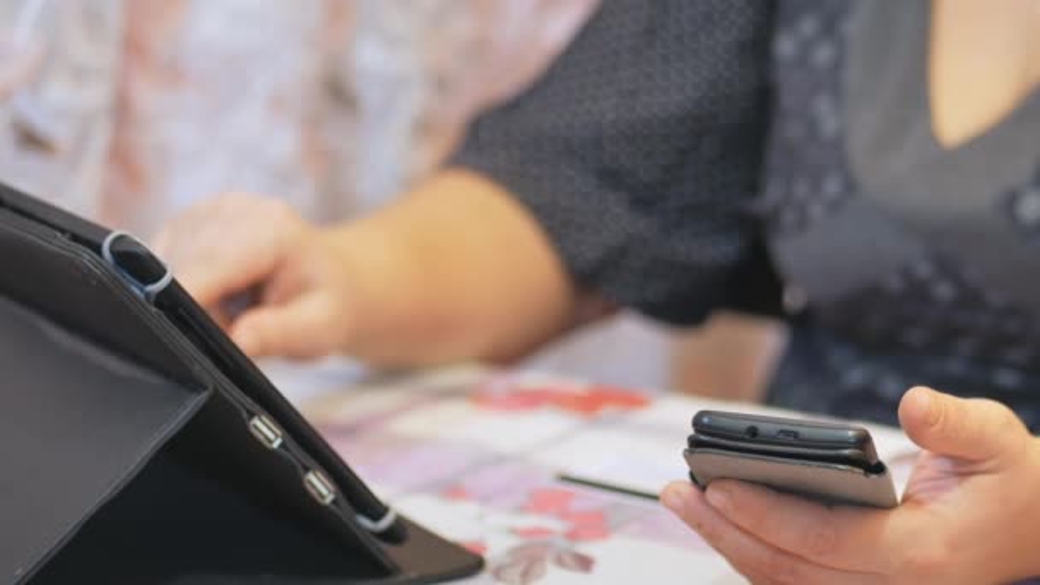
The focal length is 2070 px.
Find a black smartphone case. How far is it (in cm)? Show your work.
Position in the image: (791, 474)
Endpoints: (683, 455), (895, 491)
Span in the image = √((895 - 683)² + (491 - 455)²) = 215 px
Real span ≈ 7.3 cm
Depth = focal length × real span / span in the image = 2070 × 7.3 / 215 = 70.3 cm
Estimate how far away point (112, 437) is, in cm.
74.6
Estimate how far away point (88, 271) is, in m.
0.727
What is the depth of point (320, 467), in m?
0.777
